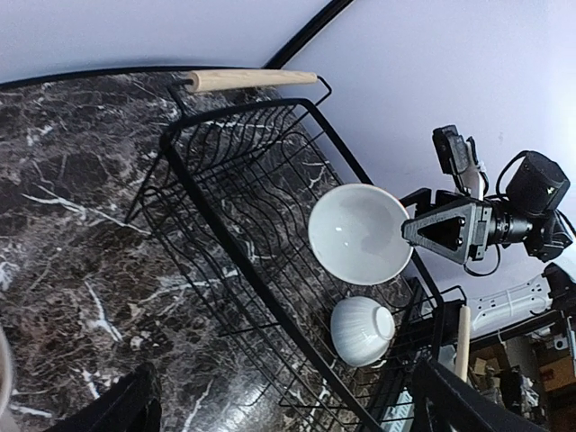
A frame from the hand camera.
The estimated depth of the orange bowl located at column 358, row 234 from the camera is 33.3 centimetres.
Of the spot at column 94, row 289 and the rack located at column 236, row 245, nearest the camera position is the rack located at column 236, row 245.
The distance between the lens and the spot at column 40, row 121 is 30.0 centimetres.
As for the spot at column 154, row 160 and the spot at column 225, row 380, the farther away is the spot at column 154, row 160.
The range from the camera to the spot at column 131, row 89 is 43.2 centimetres.
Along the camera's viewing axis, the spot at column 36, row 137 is 29.0 centimetres out.
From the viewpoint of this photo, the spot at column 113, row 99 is 40.0 centimetres away.
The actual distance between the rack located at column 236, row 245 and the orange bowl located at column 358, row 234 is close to 15.5 centimetres.
